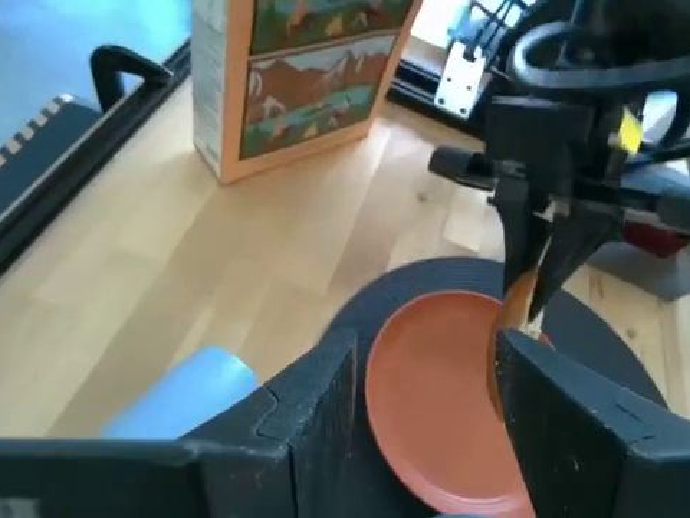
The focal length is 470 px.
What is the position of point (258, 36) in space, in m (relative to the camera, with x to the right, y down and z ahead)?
(-0.065, -0.167, 0.357)

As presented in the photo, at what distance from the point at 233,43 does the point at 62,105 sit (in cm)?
154.6

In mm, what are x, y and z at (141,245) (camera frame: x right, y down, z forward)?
(-180, -12, 430)

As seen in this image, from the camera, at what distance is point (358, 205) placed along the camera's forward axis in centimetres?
51.3

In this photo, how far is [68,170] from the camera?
438 millimetres

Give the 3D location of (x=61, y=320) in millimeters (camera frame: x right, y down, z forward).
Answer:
(-221, 48, 379)

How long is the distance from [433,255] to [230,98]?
25.3 cm

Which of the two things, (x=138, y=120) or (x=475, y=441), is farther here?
(x=138, y=120)

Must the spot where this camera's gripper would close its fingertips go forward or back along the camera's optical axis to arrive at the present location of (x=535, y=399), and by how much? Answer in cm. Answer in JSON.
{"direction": "back", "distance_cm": 2.8}

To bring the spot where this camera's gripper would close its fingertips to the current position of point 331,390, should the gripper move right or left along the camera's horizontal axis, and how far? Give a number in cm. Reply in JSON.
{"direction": "left", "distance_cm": 2.1}

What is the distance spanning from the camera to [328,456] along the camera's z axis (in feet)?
0.252

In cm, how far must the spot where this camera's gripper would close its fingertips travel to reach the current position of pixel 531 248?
21.1

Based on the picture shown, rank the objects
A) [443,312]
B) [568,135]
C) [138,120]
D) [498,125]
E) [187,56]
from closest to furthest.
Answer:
[568,135]
[498,125]
[443,312]
[138,120]
[187,56]

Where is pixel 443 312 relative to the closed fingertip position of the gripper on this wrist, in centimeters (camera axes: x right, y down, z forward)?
(7.5, 3.1, 32.8)

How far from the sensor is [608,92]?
0.206m

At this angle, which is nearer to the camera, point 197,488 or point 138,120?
point 197,488

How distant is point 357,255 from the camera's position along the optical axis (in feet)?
1.563

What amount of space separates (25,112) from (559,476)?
1.891 m

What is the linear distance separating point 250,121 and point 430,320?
0.801ft

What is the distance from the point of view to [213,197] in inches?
18.70

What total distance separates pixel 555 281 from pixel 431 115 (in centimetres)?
40.3

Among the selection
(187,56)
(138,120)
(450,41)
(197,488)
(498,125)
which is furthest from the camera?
(450,41)

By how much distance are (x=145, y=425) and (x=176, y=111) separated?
35.7cm

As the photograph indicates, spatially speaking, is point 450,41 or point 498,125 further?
point 450,41

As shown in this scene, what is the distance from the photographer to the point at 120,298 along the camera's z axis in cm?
39.8

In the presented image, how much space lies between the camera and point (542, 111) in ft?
0.722

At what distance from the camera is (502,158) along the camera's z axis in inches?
9.62
